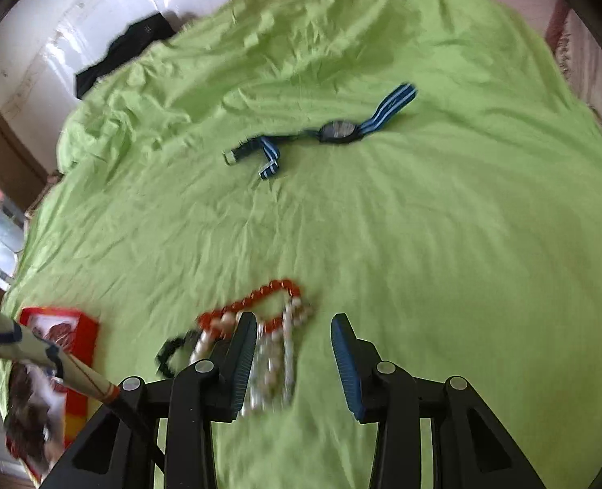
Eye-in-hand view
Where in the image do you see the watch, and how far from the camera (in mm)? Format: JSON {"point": [337, 131], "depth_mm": 250}
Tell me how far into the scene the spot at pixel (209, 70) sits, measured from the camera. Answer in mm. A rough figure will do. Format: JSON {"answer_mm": 281}
